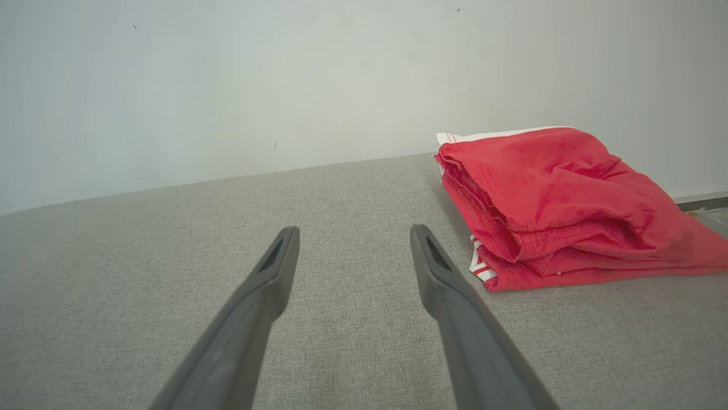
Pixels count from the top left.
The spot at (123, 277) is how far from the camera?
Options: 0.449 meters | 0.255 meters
0.255 meters
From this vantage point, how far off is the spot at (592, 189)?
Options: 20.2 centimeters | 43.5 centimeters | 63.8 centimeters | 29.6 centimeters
20.2 centimeters
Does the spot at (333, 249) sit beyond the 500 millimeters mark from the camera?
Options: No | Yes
No
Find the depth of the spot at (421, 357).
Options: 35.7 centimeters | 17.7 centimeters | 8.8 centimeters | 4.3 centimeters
17.7 centimeters
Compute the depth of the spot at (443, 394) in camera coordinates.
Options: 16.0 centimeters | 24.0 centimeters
16.0 centimeters
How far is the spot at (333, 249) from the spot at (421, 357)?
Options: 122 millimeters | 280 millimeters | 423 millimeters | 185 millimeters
122 millimeters
